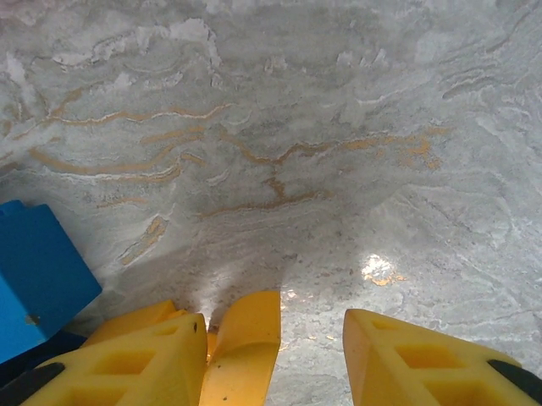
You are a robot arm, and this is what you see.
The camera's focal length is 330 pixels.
How far are the gripper fingertips from the blue lego at pixel (47,283)?
Answer: 7.3 cm.
